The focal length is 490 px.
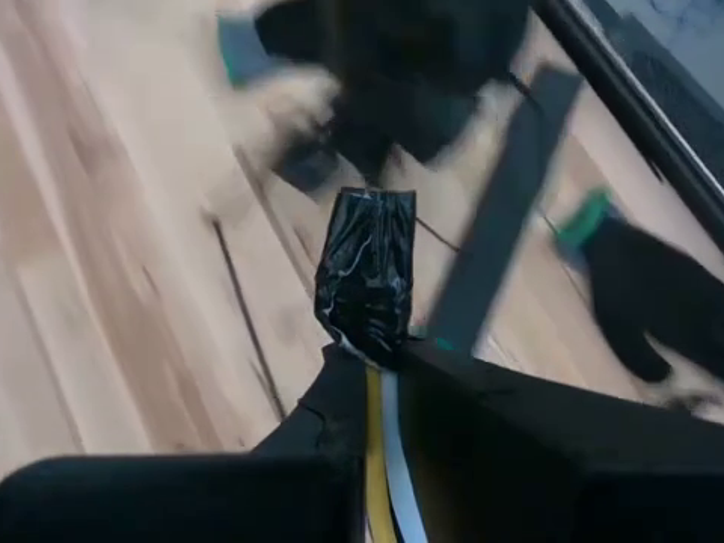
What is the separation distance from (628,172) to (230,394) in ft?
1.41

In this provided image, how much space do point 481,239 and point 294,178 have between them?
0.20 meters

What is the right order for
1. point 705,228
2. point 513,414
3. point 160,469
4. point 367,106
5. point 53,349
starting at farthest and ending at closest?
point 705,228
point 53,349
point 367,106
point 513,414
point 160,469

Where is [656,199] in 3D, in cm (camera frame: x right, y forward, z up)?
(28.1, 48.3, 6.9)

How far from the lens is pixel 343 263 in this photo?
3.98 inches

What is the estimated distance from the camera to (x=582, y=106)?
0.51 m

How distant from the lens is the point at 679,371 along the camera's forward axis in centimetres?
43.2

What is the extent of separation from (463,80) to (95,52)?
412mm

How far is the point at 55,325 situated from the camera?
406 millimetres

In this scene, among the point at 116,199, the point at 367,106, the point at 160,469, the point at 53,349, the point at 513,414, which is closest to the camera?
the point at 160,469

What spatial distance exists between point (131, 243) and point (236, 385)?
16.2 centimetres

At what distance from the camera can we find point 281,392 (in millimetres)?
409

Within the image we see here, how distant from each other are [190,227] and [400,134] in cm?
21.7

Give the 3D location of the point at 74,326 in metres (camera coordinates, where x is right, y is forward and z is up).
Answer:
(-0.251, 0.408, -0.048)

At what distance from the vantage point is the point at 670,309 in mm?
436

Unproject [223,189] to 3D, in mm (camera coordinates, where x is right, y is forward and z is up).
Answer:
(-131, 453, 78)

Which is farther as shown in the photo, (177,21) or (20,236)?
(177,21)

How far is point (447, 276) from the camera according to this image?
0.44 metres

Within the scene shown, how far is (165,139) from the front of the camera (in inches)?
18.19

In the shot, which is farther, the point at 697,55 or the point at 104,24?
the point at 697,55

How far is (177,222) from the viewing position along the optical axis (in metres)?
0.44

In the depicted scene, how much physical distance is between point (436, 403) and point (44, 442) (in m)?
0.42

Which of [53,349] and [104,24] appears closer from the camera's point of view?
[53,349]
